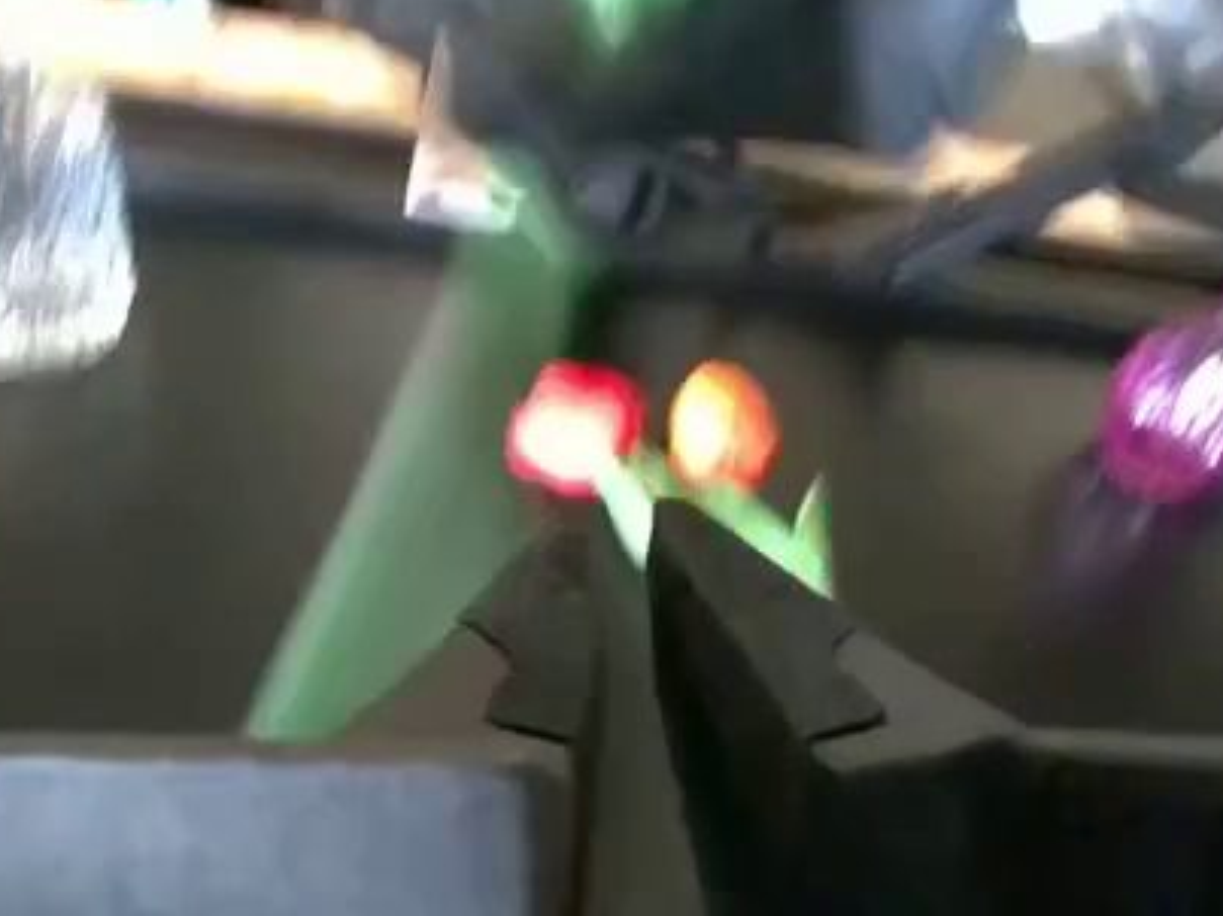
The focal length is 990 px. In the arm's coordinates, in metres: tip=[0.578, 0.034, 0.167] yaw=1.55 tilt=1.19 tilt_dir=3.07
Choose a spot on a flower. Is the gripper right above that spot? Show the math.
Flower: at (575, 429)
Where the gripper would land: below the image
Offset right in the image: about 0.018 m
Offset up in the image: about 0.172 m
Image right, in the arm's axes = (cos(yaw), sin(yaw)) = (cos(1.55), sin(1.55)) = (0.021, 1.000)
Image up, in the arm's axes = (-sin(yaw), cos(yaw)) = (-1.000, 0.021)
Move = offset right * image right + offset up * image up = 0.018 * (0.021, 1.000) + 0.172 * (-1.000, 0.021) = (-0.172, 0.022) m
Goal = tip + move = (0.578, 0.034) + (-0.172, 0.022) = (0.406, 0.056) m
Distance to move = sqrt((-0.172)^2 + 0.022^2) = 0.173 m
Lined up (within 0.02 m)? 0.173 >= 0.02, so no
